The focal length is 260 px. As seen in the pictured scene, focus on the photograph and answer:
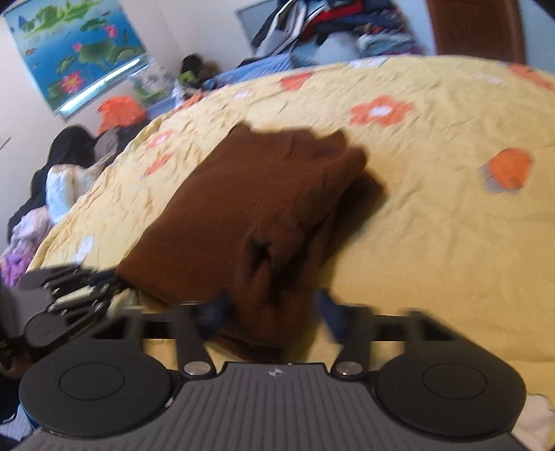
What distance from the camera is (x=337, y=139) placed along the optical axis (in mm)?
281

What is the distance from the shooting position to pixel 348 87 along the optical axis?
421 millimetres

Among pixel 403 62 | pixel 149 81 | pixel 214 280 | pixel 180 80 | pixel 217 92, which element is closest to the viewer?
pixel 214 280

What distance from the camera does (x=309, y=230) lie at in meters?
0.182

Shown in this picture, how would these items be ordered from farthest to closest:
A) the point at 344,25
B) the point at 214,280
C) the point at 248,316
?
the point at 344,25
the point at 214,280
the point at 248,316

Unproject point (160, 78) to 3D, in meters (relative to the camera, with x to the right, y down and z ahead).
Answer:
(-1.132, -1.530, 2.028)

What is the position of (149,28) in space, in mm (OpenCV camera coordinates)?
(-1382, -2252, 1898)

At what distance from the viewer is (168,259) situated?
0.209 metres

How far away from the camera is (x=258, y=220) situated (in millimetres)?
186

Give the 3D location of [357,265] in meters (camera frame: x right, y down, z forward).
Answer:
(0.060, 0.023, 0.181)

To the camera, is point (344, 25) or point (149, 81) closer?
point (344, 25)

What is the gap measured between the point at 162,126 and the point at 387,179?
0.748 meters

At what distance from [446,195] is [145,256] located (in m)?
0.278

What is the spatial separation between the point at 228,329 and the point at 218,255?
70mm

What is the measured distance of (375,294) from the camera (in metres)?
0.162

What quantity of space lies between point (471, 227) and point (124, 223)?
0.460 meters

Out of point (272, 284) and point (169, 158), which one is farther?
point (169, 158)

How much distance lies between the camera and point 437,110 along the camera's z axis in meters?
0.272

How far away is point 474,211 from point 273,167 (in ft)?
0.610

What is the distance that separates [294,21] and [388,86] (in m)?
1.574

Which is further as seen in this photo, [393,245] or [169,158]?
[169,158]

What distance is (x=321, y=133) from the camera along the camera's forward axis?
32.7 centimetres

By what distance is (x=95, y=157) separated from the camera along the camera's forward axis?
33.69 inches
